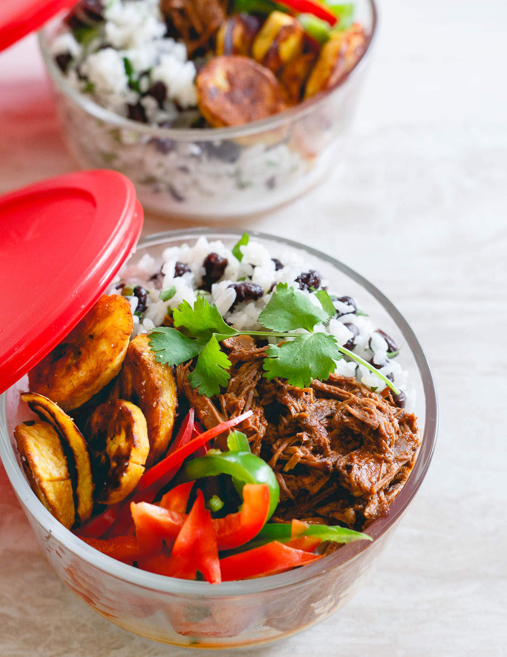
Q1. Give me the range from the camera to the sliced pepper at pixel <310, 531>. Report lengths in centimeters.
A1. 32.6 cm

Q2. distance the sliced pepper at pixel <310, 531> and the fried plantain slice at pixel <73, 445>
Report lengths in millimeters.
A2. 88 mm

